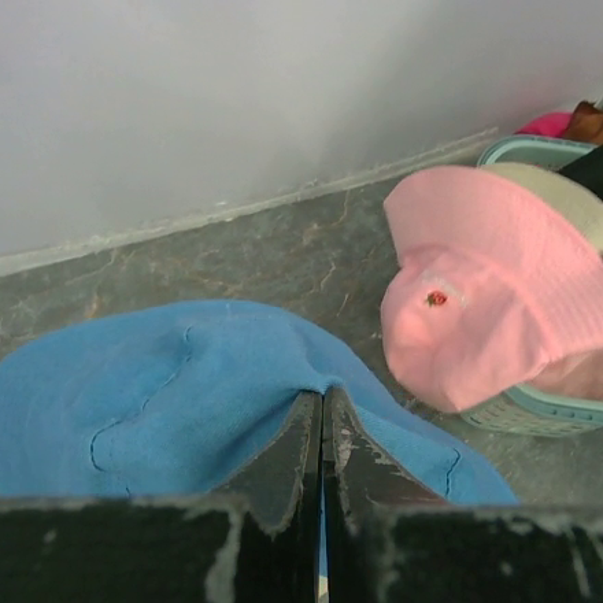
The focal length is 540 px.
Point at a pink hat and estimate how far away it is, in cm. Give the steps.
Pixel: (502, 293)
Opposite edges: (383, 313), (582, 235)
Size in pixels = √((582 - 383)² + (313 - 235)²) = 214 px
Actual size ≈ 17.0 cm
Depth = focal length × actual size / size in pixels = 540 × 17.0 / 214 = 42.9 cm
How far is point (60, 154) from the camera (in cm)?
51.5
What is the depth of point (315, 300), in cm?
64.1
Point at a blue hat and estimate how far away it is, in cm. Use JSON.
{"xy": [154, 400], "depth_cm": 16.4}
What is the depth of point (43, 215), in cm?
57.6
